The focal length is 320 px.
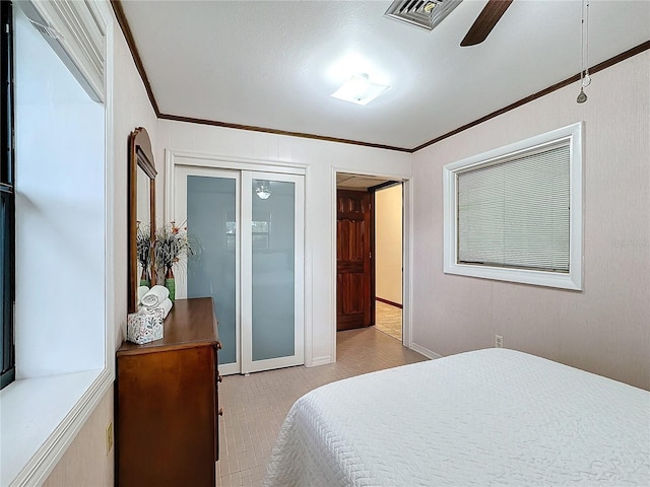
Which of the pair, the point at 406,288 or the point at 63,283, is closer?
the point at 63,283

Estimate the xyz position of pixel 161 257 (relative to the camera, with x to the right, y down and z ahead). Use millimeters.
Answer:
(-1249, 105, 2480)

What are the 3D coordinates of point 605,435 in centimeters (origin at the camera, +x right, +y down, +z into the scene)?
(92, 63, 106)

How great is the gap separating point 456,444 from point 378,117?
2603 millimetres

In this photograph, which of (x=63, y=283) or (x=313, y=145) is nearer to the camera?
(x=63, y=283)

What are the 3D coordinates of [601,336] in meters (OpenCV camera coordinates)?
(1.79, 0.60, 2.09)

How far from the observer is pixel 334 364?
349 cm

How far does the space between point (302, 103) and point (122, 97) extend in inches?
54.6

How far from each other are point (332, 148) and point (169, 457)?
2966mm

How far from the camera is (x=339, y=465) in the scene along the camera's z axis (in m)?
1.00

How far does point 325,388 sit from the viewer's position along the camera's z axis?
1.45 meters

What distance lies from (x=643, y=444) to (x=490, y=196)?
2.38 meters

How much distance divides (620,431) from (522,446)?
37cm

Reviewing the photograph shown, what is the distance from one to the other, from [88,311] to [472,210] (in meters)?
3.18

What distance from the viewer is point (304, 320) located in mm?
3432

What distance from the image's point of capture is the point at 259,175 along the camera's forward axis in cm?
325

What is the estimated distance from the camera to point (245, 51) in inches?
75.5

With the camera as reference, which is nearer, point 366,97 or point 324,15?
point 324,15

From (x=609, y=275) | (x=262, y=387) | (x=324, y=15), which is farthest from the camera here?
(x=262, y=387)

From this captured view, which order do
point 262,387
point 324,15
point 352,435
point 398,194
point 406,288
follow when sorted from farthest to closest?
1. point 398,194
2. point 406,288
3. point 262,387
4. point 324,15
5. point 352,435

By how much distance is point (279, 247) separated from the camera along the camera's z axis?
336cm

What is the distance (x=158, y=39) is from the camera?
1799 millimetres

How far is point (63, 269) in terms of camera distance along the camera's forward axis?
3.95ft
